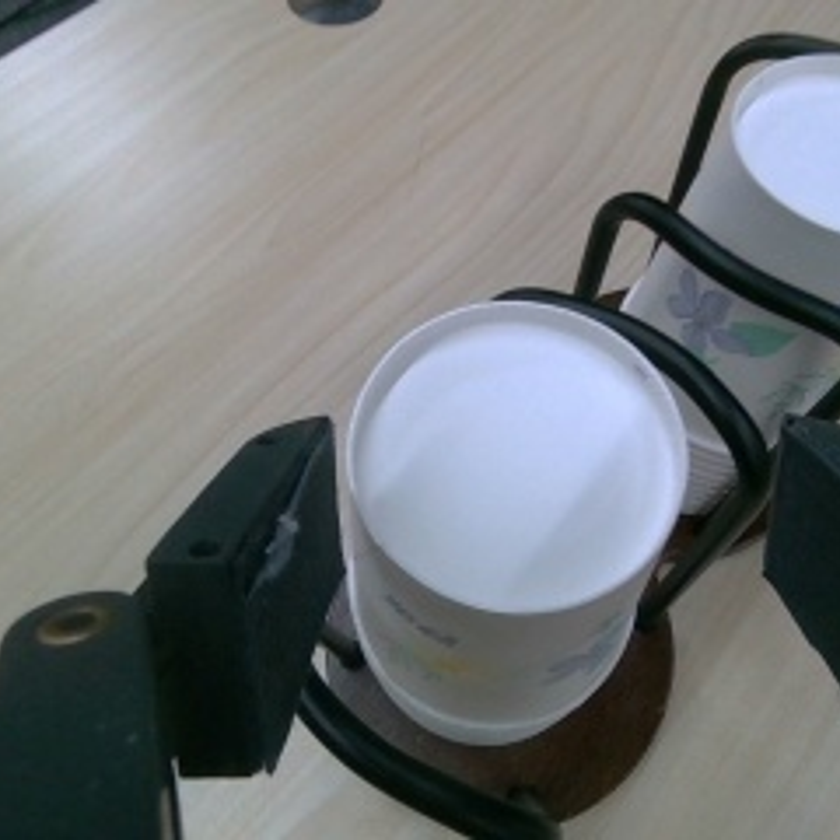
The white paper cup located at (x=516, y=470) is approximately 5 cm in width.
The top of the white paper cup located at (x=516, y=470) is 14 cm above the table.
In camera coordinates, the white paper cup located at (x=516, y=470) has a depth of 12 cm.
